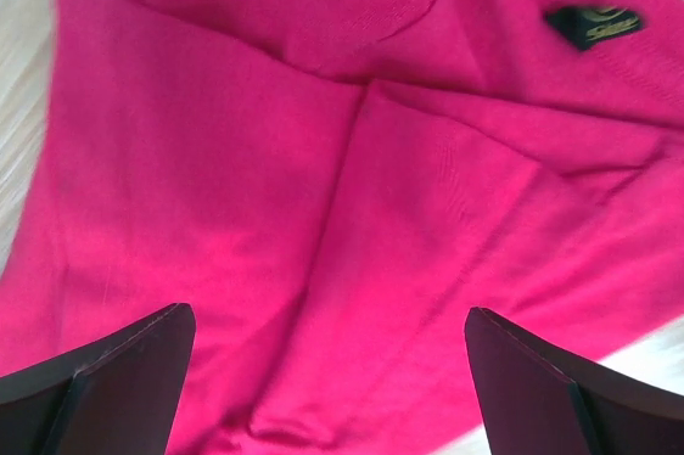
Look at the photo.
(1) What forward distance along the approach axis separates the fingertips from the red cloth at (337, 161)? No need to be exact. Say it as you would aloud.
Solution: five centimetres
